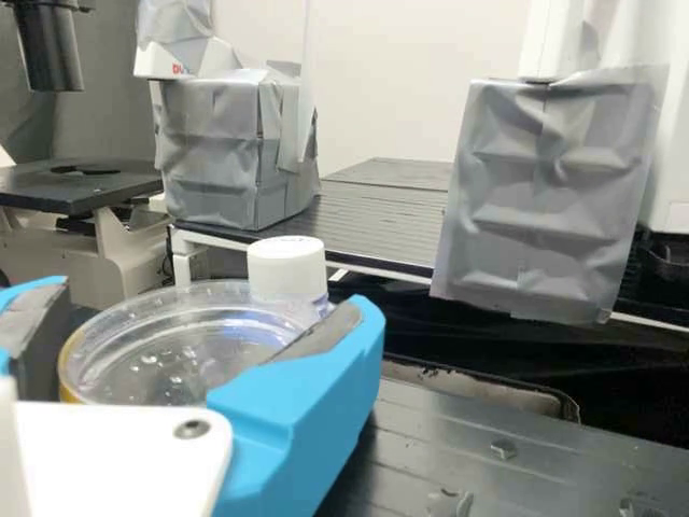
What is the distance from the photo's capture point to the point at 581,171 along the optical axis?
0.241 metres

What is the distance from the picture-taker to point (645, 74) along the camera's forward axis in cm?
21.8

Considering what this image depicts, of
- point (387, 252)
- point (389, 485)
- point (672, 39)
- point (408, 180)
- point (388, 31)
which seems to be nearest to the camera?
point (389, 485)

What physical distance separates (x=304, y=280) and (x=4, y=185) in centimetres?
36.5

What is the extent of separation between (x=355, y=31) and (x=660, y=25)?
0.713 m

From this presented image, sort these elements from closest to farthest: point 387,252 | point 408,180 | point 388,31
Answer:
point 387,252, point 408,180, point 388,31

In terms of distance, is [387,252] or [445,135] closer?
[387,252]

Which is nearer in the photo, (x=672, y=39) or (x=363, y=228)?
(x=672, y=39)

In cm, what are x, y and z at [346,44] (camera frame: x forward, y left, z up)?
(89.7, -0.4, 39.3)

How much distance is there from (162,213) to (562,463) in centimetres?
41.8

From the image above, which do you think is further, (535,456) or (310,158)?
(310,158)

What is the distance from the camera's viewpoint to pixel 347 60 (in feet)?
2.970

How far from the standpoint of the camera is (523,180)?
25.2cm

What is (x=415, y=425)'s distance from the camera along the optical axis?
16.6 centimetres

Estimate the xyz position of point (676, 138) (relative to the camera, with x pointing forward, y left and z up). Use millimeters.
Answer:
(237, -162, 58)

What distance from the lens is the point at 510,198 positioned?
257mm

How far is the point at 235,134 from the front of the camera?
36.8cm

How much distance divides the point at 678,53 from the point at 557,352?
0.345 m

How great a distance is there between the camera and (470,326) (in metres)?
0.541

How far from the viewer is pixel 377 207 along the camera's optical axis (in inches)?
19.59

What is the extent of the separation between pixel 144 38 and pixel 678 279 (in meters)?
0.376

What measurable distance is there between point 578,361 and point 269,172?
0.362 metres

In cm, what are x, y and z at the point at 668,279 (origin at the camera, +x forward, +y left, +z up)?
(24.7, -16.4, -1.1)
